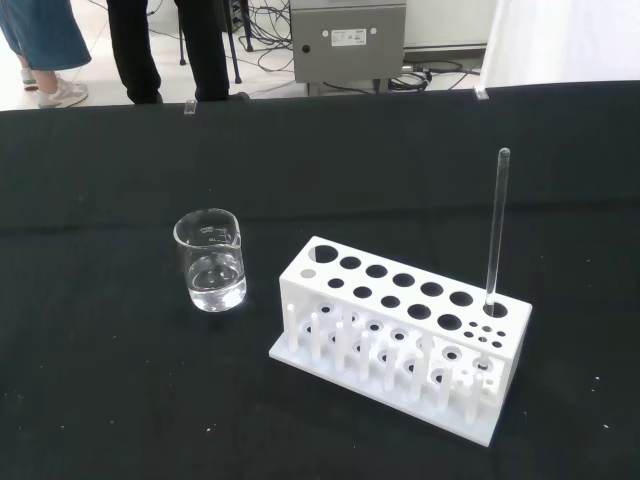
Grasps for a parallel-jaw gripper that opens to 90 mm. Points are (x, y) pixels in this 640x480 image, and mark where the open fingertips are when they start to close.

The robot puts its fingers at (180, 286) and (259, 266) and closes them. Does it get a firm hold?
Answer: No

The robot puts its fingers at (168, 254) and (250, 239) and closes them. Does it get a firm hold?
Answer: Yes

